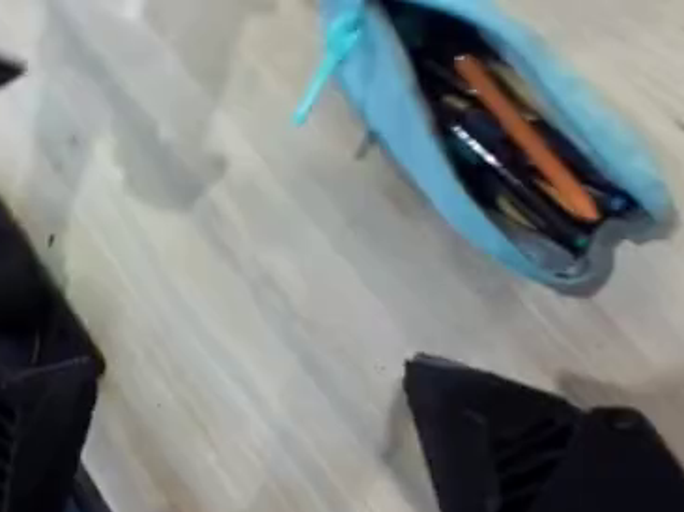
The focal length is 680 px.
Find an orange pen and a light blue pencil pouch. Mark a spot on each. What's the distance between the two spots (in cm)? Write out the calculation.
Orange pen: at (570, 195), depth ~ 33.8 cm
Light blue pencil pouch: at (369, 62), depth ~ 37.2 cm
Gap across the image ~ 12.3 cm
Depth gap = 37.2 - 33.8 = 3.4 cm
Straight-line distance = sqrt(gap across the image**2 + depth gap**2) = sqrt(12.3**2 + 3.4**2) = 12.8 cm
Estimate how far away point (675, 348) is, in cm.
35.6
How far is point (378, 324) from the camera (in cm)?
43.4
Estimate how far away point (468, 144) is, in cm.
37.2
